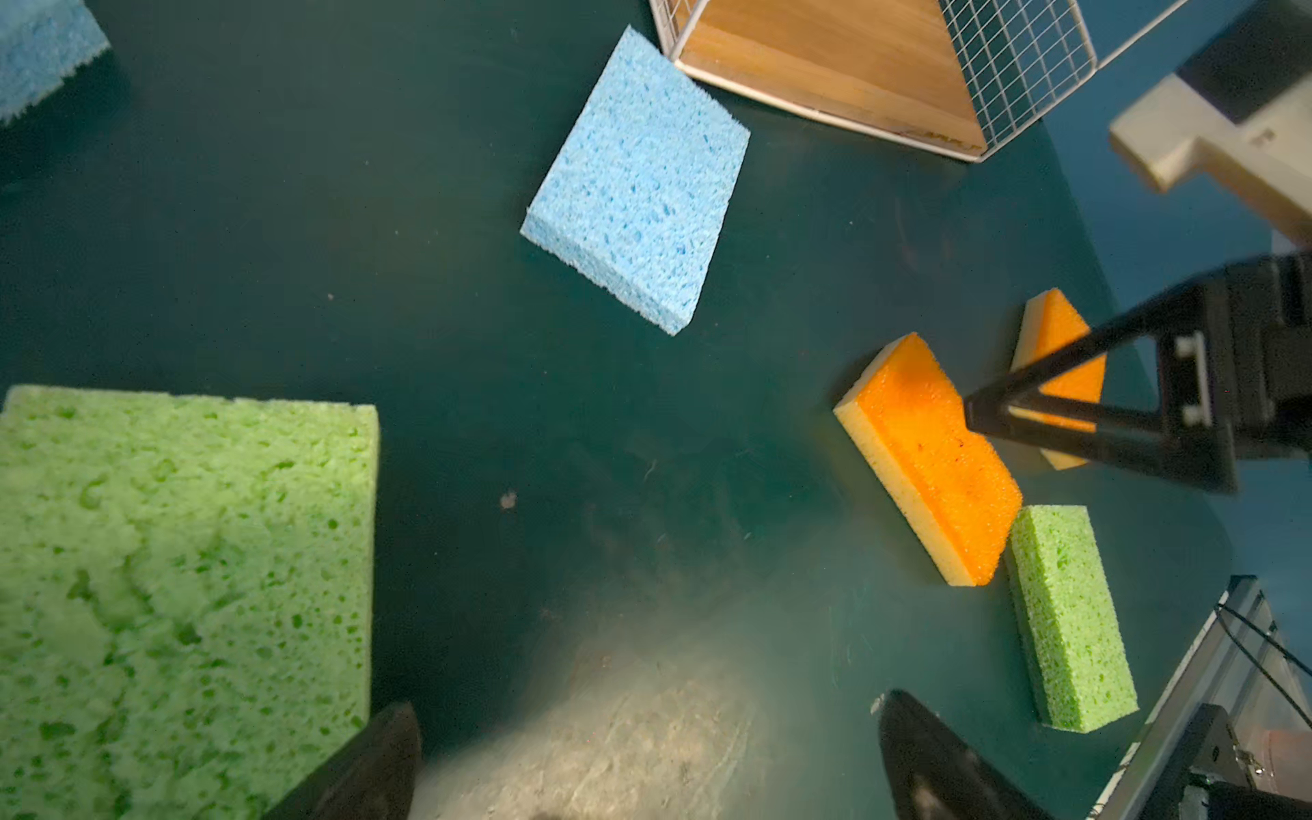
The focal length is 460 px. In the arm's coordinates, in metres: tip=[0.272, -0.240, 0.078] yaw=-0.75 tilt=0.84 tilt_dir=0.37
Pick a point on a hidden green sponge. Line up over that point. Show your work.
Hidden green sponge: at (184, 590)
Where the gripper would land: (554, 664)
Offset right in the picture ≈ -0.090 m
Offset up in the picture ≈ 0.024 m
Picture right, in the arm's axes = (cos(yaw), sin(yaw)) = (cos(-0.75), sin(-0.75)) = (0.732, -0.682)
Picture up, in the arm's axes = (-sin(yaw), cos(yaw)) = (0.682, 0.732)
Move = offset right × picture right + offset up × picture up = -0.090 × (0.732, -0.682) + 0.024 × (0.682, 0.732) = (-0.050, 0.079) m
Goal = tip + move = (0.272, -0.240) + (-0.050, 0.079) = (0.222, -0.161) m
Length of the move = √((-0.050)² + 0.079²) = 0.093 m
Lined up to begin with (within 0.02 m)? 0.093 ≥ 0.02, so no
